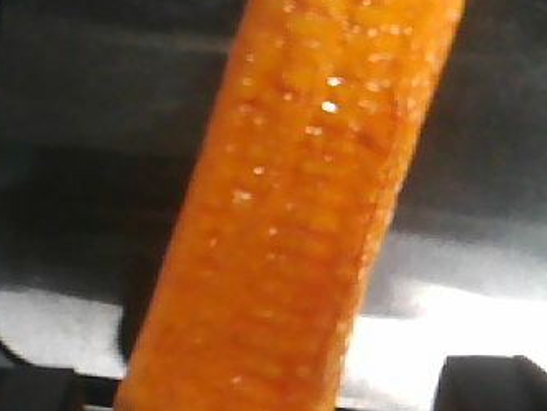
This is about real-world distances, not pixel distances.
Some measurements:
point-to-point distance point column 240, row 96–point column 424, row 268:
62 mm
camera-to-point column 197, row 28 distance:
167 mm
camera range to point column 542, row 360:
176 mm
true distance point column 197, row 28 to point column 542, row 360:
101 mm
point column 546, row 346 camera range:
175 mm
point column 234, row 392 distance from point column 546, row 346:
75 mm
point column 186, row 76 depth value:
168 mm
